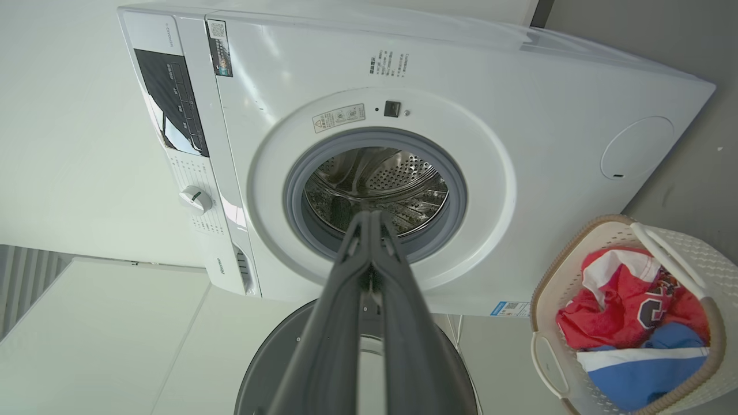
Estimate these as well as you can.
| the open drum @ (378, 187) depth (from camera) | 36.5 inches |
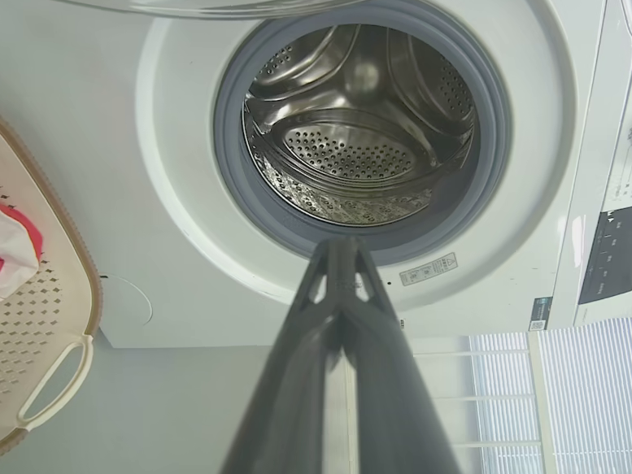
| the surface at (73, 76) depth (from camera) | 17.5 inches |
